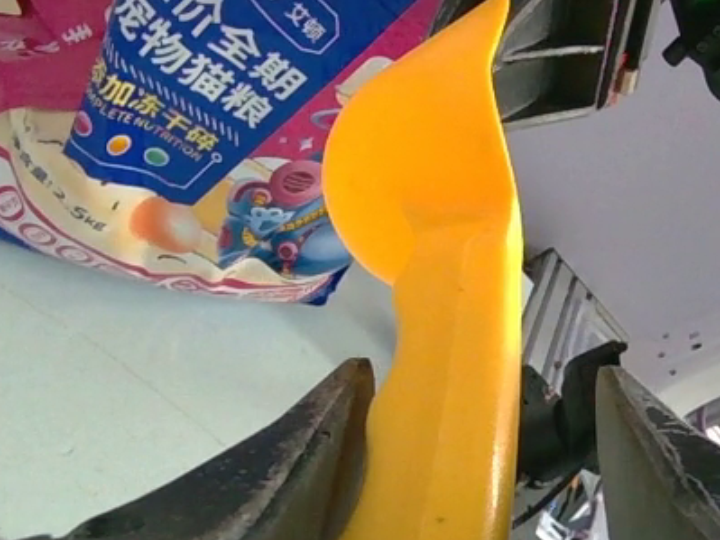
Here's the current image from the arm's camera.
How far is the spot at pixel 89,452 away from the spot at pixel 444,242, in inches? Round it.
~15 inches
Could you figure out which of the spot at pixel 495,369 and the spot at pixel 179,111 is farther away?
the spot at pixel 179,111
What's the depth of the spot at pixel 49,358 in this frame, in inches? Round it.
~19 inches
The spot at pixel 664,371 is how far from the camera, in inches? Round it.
~23 inches
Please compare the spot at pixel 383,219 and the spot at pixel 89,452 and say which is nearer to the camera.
the spot at pixel 383,219
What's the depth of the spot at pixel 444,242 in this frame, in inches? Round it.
~6 inches
